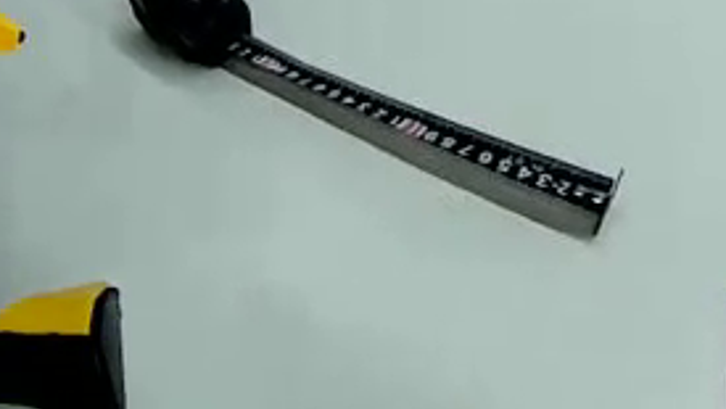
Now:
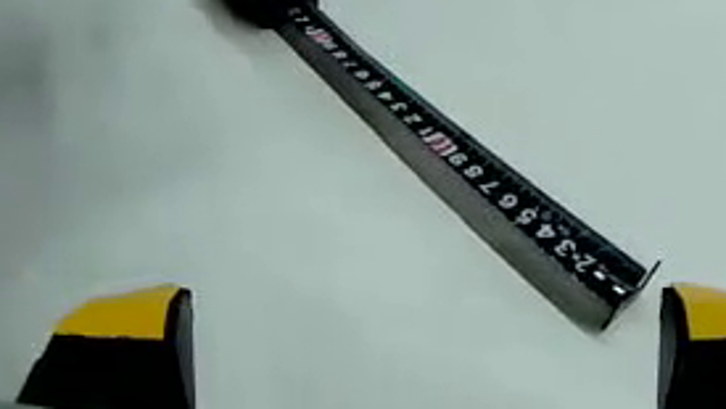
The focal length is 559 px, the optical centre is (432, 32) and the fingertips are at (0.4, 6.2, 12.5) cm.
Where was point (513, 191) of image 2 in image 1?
[486, 148]
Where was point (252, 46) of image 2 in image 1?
[203, 86]
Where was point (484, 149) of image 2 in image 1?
[449, 122]
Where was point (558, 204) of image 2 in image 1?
[526, 149]
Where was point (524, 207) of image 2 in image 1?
[499, 159]
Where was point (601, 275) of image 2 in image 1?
[580, 193]
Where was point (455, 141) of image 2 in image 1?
[423, 122]
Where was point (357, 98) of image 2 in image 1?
[323, 109]
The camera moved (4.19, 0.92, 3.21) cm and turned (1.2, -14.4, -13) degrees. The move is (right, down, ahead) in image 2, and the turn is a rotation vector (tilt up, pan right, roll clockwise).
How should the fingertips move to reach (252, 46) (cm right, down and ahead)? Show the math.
Same point in image 1: (203, 86)
Lens distortion: too large to triangulate
Depth ≈ 29.7 cm
Right of the camera ≈ -9.9 cm
Down from the camera ≈ 0.8 cm
Offset = (right, down, depth) - fingertips = (-9.9, 0.8, 29.7) - (0.4, 6.2, 12.5) = (-10.3, -5.4, 17.2) cm
Is that point where the fingertips would close? no
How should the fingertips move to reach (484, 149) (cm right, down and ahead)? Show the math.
Same point in image 1: (449, 122)
Lens distortion: small
Corrected for the turn = (449, 122) rotated by (-1.2, 14.4, 13) degrees = (569, 155)
Shift in x = 569 - 484 = 85 px
Pixels from centre = 569 - 432 = 137 px
Depth = (focal length * move right - pixels from centre * move ahead) / shift = (559 * 4.19 - 137 * 3.21) / 85 = (2342.21 - 439.77) / 85 = 1902.44 / 85 = 22.4 cm
Right of the camera = (x - centre x) * depth / focal length = (484 - 432) * 22.4 / 559 = 2.1 cm
Down from the camera = (y - centre y) * depth / focal length = (149 - 32) * 22.4 / 559 = 4.7 cm
Offset = (right, down, depth) - fingertips = (2.1, 4.7, 22.4) - (0.4, 6.2, 12.5) = (1.7, -1.5, 9.9) cm
Is that point where the fingertips would close? no
